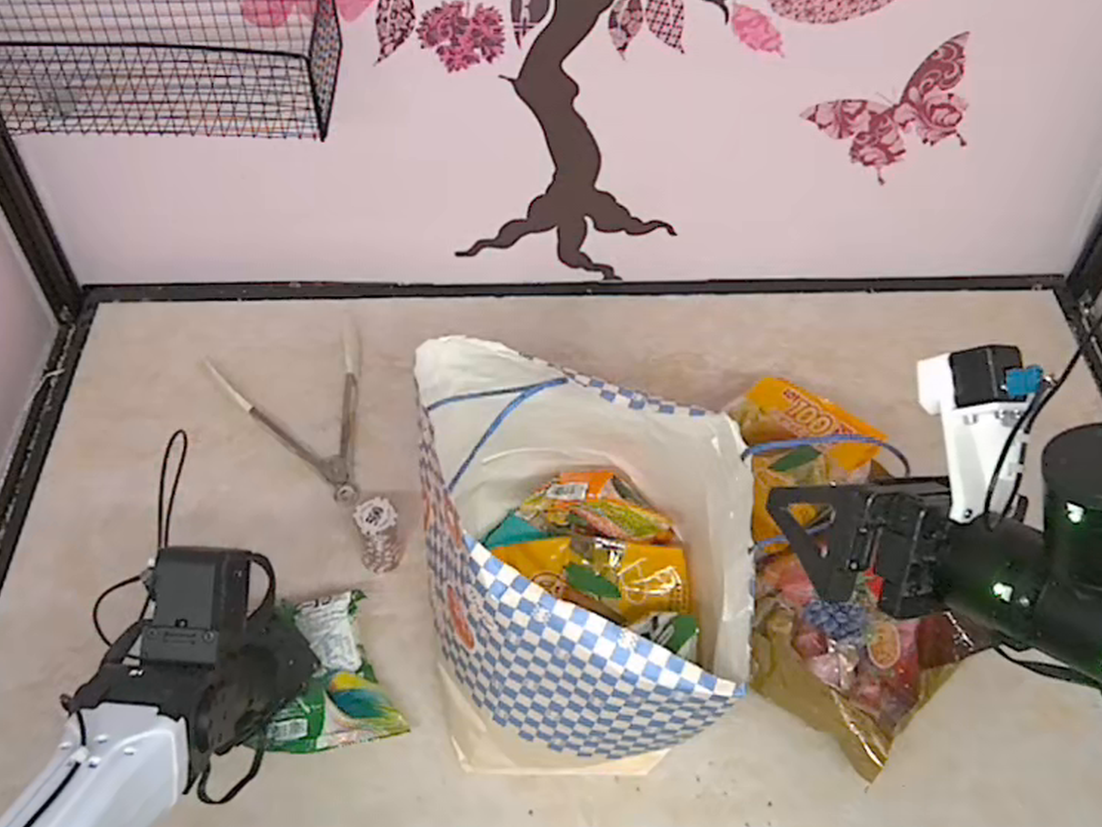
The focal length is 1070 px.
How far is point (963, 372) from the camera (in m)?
0.572
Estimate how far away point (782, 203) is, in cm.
121.0
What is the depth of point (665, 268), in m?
1.260
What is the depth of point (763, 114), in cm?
112.5
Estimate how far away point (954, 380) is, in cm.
57.5
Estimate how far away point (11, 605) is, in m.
1.001
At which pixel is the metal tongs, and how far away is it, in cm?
(342, 483), 106.1 cm
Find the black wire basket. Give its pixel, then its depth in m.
(70, 51), 1.241 m
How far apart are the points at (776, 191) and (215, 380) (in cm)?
64.6
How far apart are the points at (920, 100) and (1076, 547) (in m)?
0.753
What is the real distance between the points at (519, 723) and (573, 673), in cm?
10.3
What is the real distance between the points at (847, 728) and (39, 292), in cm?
97.6
